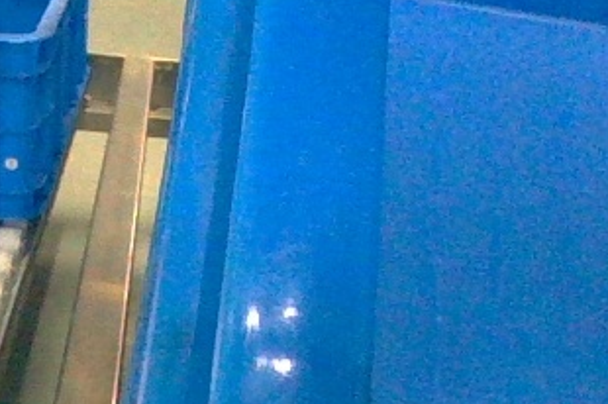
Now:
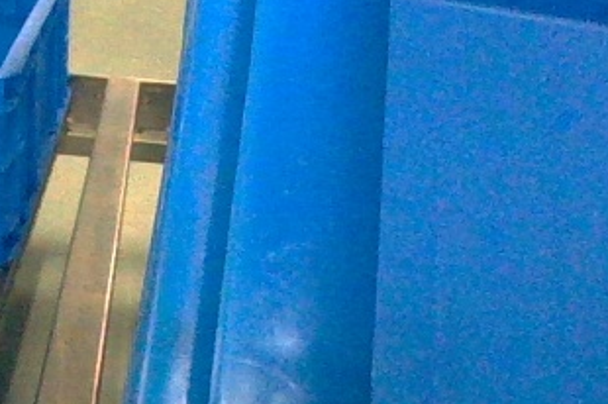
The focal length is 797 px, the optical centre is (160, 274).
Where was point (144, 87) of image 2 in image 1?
[158, 65]
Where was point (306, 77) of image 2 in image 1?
moved
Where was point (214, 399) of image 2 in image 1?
moved
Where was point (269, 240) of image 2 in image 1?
moved
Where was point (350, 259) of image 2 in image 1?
moved
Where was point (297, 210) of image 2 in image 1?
moved
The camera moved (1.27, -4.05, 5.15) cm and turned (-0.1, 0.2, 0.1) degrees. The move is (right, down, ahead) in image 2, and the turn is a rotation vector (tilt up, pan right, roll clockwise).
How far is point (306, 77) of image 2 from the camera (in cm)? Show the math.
Same point in image 1: it moved, so can't triangulate
Depth ≈ 8.3 cm
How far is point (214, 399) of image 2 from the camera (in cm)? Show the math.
Same point in image 1: it moved, so can't triangulate
Depth ≈ 7.2 cm
